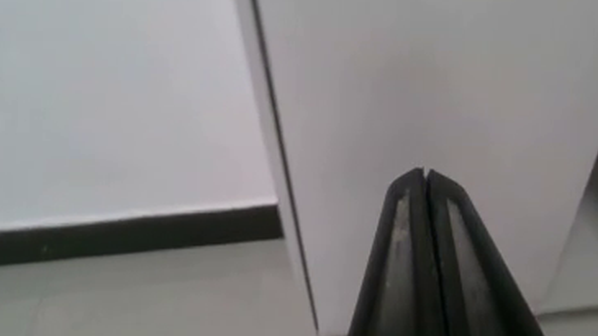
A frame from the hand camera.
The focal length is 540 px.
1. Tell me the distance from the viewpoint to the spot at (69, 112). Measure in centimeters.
It's about 62.1 centimeters away.
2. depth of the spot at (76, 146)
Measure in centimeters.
Roughly 64.7 centimeters from the viewpoint.
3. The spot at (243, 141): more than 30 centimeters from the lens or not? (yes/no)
yes
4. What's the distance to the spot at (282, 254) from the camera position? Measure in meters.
I'd say 0.712 meters.
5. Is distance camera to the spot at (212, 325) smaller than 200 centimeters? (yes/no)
yes
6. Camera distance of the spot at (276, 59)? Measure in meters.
Roughly 0.308 meters.
